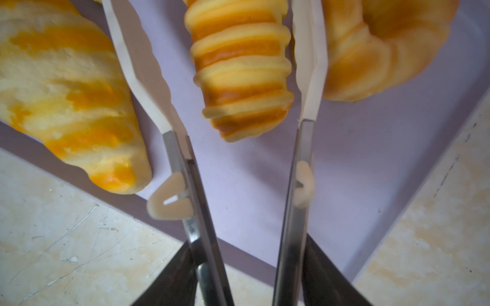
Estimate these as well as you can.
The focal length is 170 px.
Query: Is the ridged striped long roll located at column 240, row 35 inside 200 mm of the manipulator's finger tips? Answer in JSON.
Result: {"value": true}
